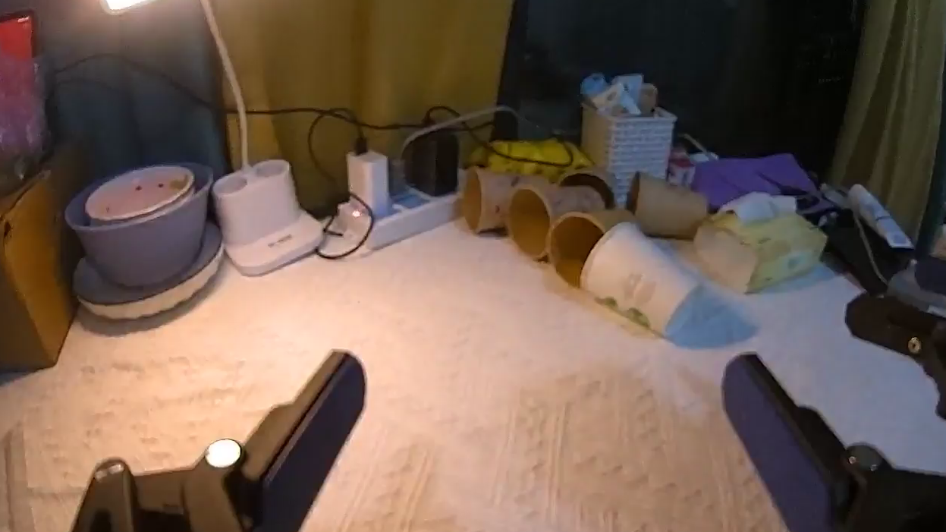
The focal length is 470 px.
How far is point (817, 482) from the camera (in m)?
0.063
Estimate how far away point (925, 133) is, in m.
0.850
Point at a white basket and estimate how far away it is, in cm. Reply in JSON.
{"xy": [626, 144], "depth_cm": 57.6}
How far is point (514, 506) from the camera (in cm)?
22.7
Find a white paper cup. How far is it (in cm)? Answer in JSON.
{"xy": [630, 274], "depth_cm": 36.4}
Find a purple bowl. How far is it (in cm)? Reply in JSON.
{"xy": [146, 250], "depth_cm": 29.3}
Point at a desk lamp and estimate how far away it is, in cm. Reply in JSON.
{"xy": [268, 230], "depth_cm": 42.7}
